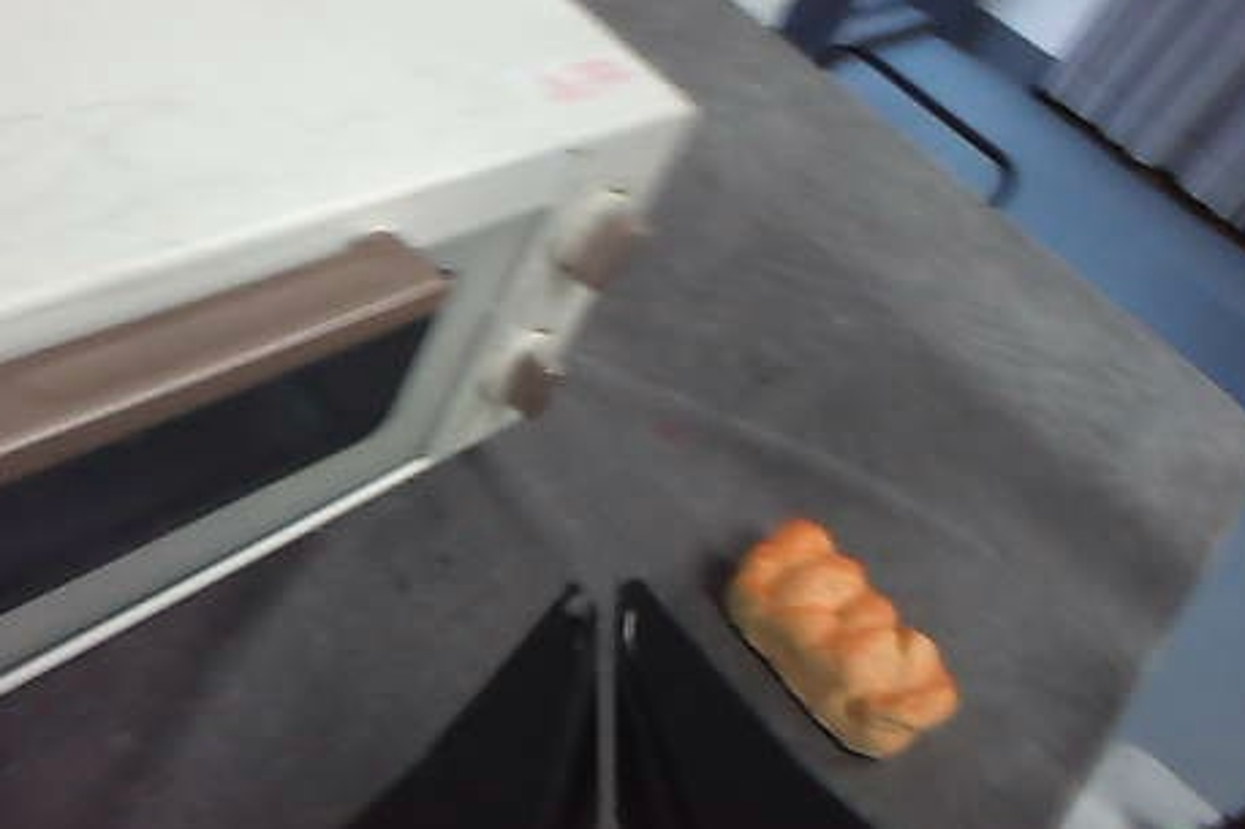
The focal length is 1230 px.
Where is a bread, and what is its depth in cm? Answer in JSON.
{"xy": [868, 675], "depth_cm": 51.0}
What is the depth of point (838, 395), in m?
0.720
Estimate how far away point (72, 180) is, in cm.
29.2
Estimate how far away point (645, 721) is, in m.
0.092
